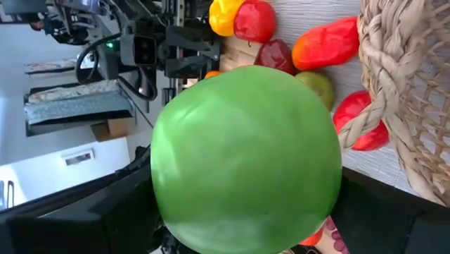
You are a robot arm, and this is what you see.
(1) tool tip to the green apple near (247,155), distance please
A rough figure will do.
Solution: My estimate: 4 centimetres.
